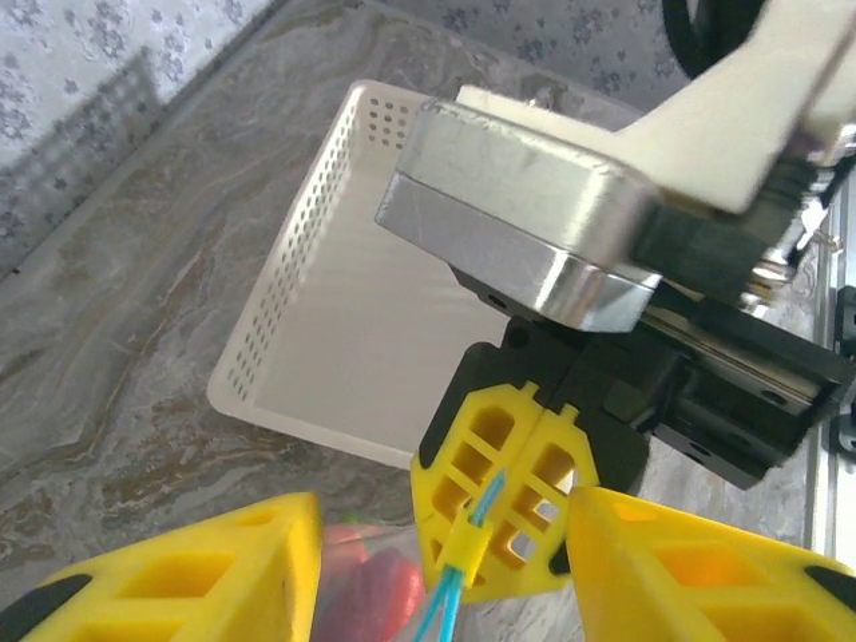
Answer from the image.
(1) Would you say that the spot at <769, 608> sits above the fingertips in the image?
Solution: No.
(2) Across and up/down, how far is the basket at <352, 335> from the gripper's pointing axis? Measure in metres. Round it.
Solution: Shift 0.08 metres to the left and 0.14 metres down.
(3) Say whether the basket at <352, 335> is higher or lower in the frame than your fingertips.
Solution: The basket at <352, 335> is higher in the frame.
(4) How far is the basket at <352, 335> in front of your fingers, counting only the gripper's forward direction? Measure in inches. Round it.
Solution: Around 14 inches forward.
